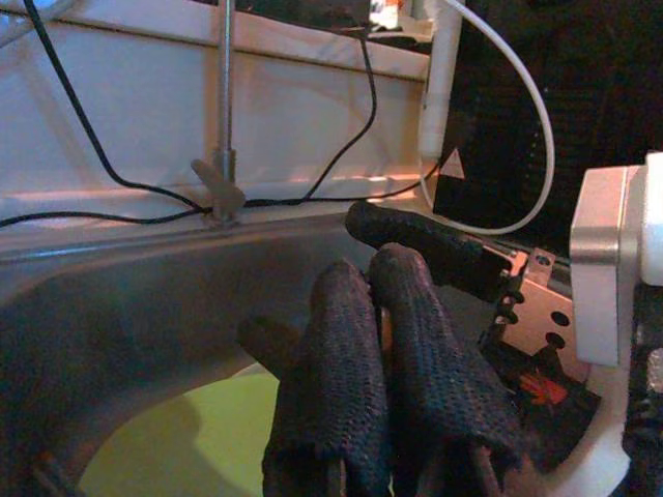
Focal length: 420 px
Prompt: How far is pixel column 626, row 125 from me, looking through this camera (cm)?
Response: ~44.3 cm.

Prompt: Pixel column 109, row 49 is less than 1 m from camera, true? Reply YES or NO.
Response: YES.

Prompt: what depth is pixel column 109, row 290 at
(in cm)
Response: ~40.2 cm.

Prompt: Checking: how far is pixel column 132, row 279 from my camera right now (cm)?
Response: ~41.6 cm.

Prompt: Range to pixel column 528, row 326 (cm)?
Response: ~14.9 cm.

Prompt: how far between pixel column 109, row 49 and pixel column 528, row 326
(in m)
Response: ~0.463 m.

